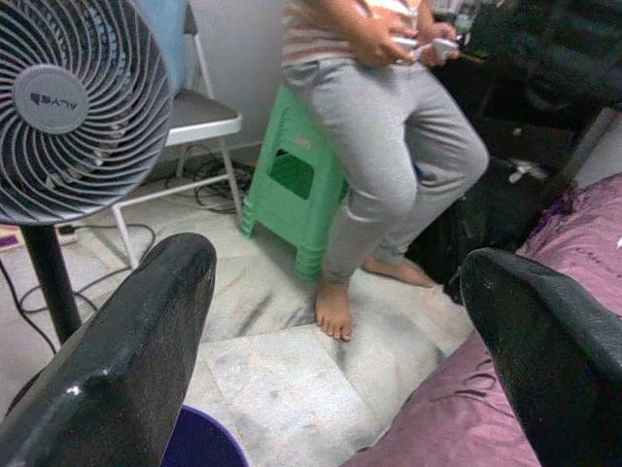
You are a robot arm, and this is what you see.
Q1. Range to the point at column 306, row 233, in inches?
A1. About 45.1 inches from the camera.

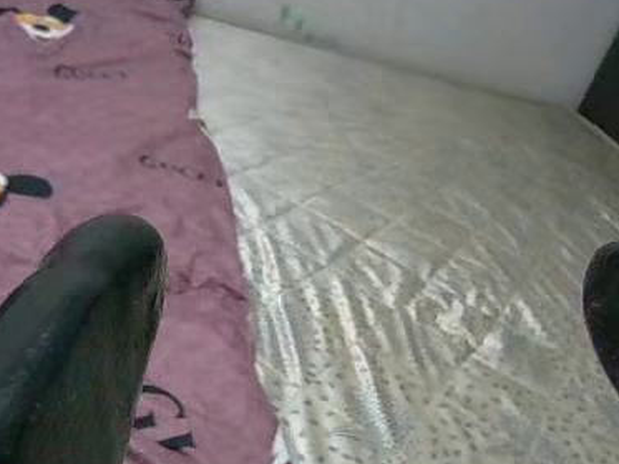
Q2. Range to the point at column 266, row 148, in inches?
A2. About 38.3 inches from the camera.

